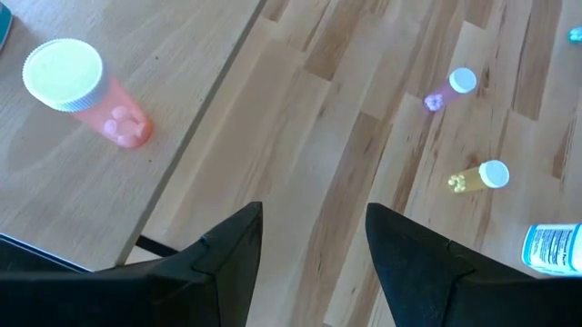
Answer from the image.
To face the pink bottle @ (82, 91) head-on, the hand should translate 9 cm left and 4 cm up.
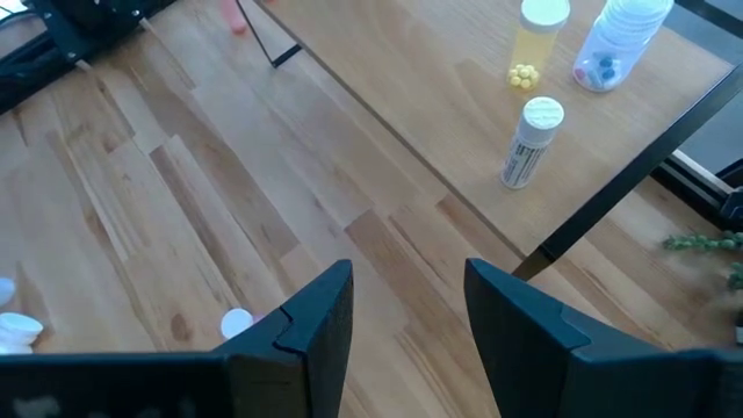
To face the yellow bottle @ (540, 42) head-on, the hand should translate 9 cm right and 7 cm up.
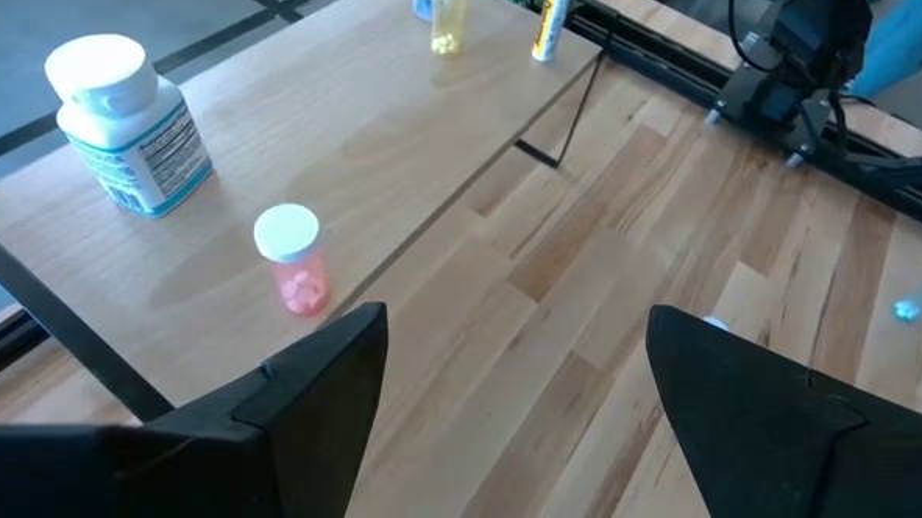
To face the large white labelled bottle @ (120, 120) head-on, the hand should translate 18 cm left and 3 cm up.
